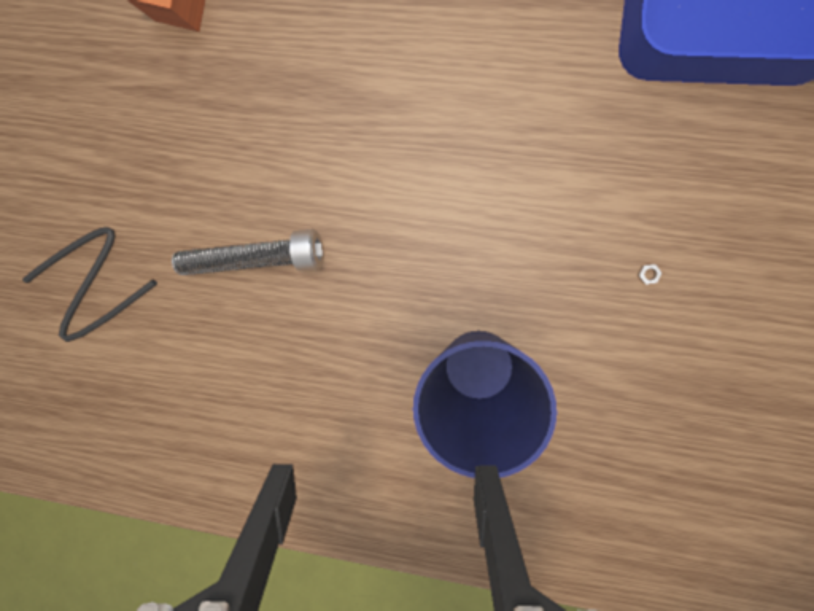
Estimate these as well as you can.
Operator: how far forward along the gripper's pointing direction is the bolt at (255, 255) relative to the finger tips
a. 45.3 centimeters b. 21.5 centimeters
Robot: b
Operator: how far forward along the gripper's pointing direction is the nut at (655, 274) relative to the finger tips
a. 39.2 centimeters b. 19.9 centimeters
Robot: b
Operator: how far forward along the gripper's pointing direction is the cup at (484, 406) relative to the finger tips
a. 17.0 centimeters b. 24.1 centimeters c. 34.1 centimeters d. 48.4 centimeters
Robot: a
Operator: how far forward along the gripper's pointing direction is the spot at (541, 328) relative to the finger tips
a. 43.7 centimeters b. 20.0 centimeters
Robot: b
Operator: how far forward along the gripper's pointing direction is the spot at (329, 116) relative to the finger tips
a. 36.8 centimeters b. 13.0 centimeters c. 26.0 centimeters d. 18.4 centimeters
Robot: c
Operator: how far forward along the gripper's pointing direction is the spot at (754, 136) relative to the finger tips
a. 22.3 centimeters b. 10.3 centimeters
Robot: a
